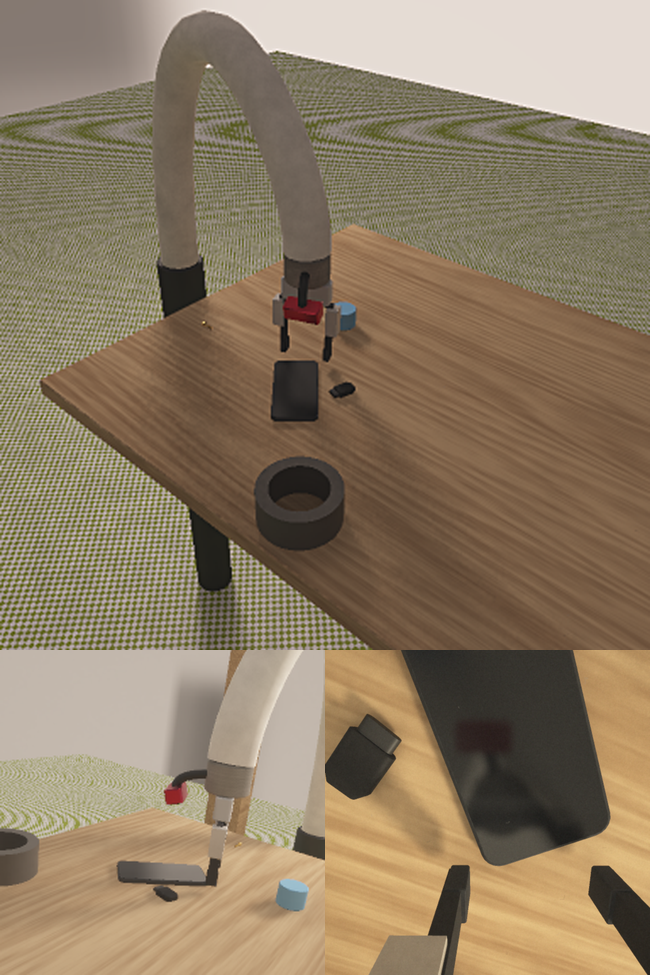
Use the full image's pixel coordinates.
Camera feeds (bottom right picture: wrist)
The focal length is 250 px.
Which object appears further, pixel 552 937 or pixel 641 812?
pixel 552 937

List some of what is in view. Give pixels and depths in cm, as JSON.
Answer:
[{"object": "plug", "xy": [362, 758], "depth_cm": 11.6}, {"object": "phone", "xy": [514, 746], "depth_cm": 11.7}]

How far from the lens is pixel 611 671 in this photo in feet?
0.383

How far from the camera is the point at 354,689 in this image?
0.385ft

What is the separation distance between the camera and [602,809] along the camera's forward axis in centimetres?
12.6

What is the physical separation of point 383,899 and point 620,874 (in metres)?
0.138

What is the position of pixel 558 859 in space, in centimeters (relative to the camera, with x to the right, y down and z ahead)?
(4.0, 2.6, 14.2)

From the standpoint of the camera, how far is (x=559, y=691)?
4.38 inches

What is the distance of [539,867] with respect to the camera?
144mm

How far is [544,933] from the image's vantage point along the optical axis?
0.156 m

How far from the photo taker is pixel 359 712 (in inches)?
4.73

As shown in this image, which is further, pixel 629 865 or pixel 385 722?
pixel 629 865

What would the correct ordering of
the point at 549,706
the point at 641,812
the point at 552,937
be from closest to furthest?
the point at 549,706, the point at 641,812, the point at 552,937

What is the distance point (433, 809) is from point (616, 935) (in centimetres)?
13.6

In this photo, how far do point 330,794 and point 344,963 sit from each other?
109 millimetres

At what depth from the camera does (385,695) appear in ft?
0.388

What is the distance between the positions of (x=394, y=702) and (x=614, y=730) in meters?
0.107

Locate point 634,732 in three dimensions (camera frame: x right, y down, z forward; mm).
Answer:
(72, -39, 124)
